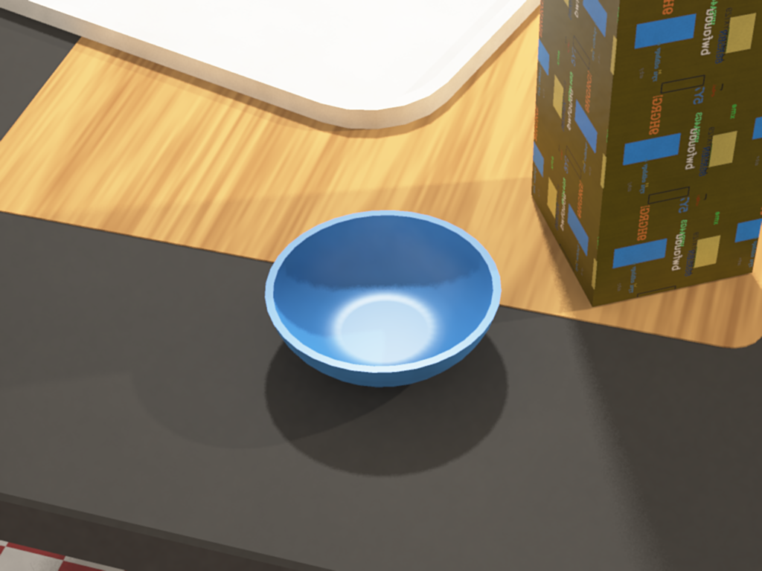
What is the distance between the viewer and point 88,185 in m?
0.685

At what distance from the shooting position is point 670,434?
0.571 metres

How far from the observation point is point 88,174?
0.691 meters

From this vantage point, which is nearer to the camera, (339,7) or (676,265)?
(676,265)

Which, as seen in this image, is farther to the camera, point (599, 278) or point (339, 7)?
point (339, 7)

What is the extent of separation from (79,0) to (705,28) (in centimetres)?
36.8

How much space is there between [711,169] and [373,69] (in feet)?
0.679

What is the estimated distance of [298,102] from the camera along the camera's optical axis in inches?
28.11

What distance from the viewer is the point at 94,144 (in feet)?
2.317

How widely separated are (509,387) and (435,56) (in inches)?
8.43

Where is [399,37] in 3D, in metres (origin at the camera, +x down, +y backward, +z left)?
(-0.121, -0.756, -0.009)

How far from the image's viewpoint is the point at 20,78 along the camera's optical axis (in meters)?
0.747

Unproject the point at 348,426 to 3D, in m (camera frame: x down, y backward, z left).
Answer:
(0.052, -0.579, 0.012)

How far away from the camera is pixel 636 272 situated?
612mm

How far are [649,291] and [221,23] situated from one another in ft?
0.893

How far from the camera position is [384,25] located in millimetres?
764

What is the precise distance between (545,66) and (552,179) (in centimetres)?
4.8

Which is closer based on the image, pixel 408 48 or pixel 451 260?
pixel 451 260

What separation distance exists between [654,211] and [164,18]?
0.978ft

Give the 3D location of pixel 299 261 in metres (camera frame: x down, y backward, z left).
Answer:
(-0.010, -0.613, 0.032)

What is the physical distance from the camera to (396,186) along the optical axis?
2.225 ft
